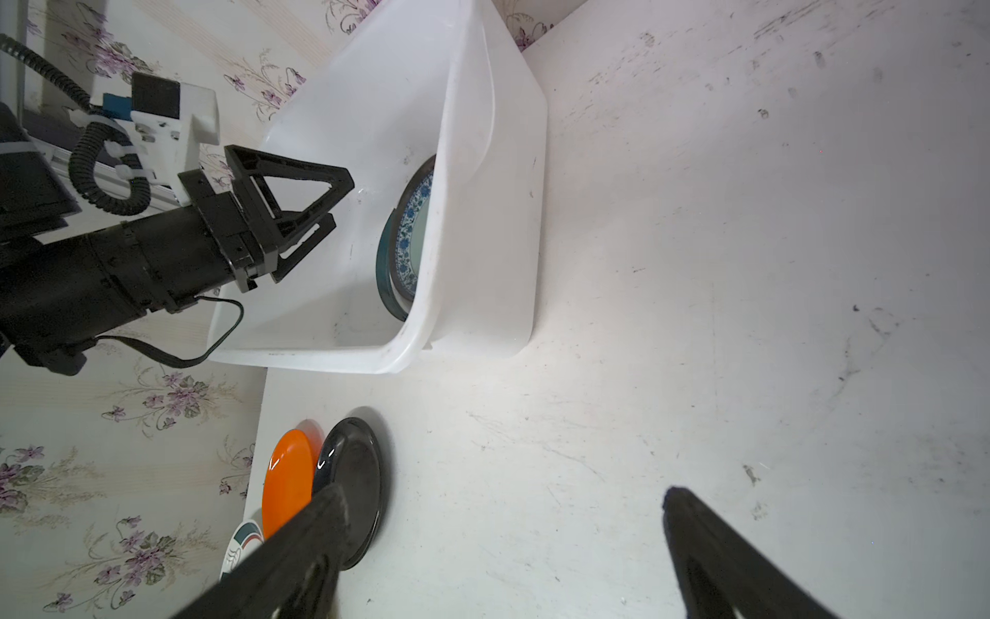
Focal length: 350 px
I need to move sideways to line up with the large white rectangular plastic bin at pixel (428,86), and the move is 0.082 metres to the left.
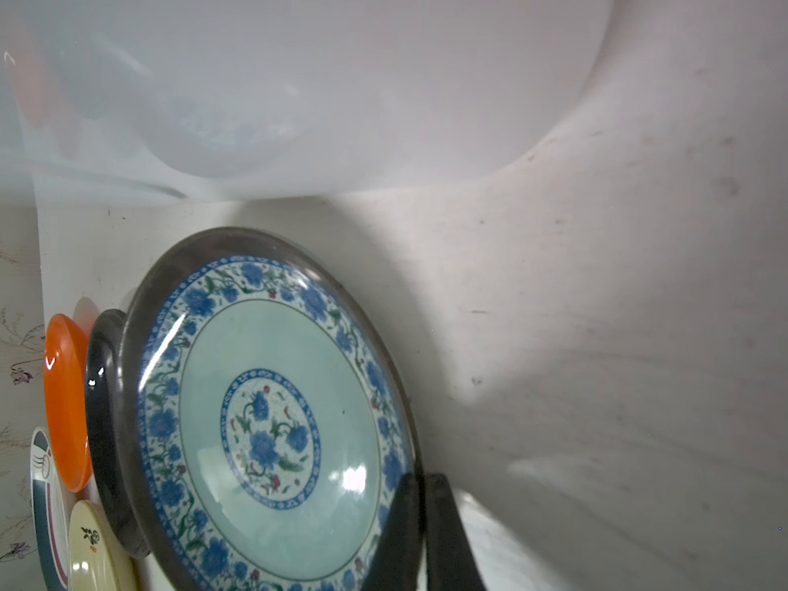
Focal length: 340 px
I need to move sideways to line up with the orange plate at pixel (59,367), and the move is 0.352 metres to the left.
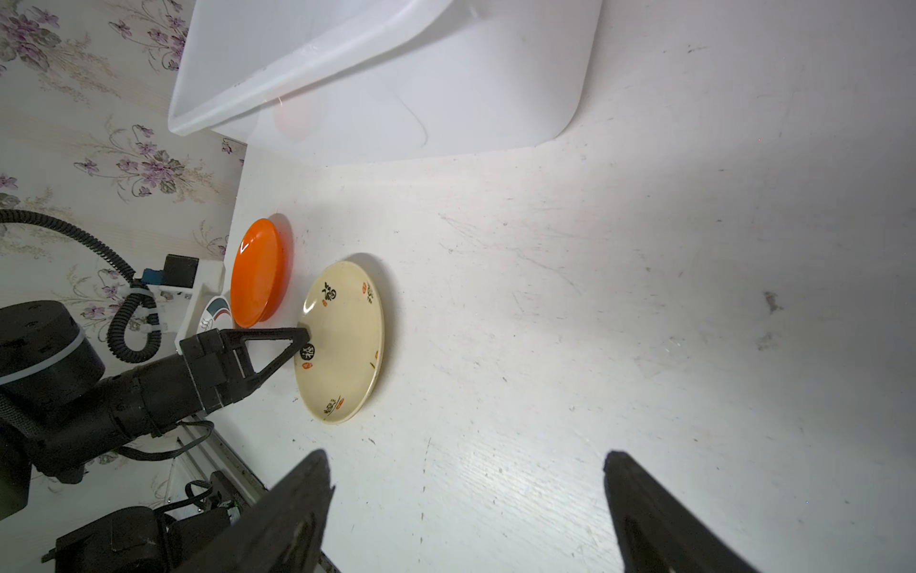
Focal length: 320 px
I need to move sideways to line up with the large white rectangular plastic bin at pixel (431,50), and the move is 0.015 metres to the left.
